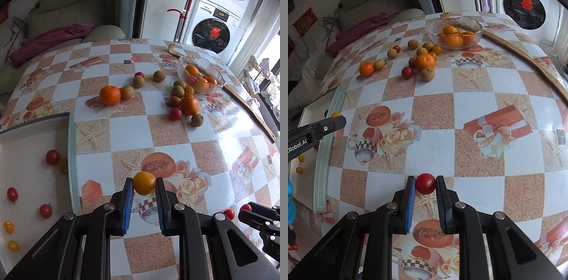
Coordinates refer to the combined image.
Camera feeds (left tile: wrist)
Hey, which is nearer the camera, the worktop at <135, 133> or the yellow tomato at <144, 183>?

the yellow tomato

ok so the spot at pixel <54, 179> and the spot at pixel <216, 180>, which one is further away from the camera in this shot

the spot at pixel <216, 180>

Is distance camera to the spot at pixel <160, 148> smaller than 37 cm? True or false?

true

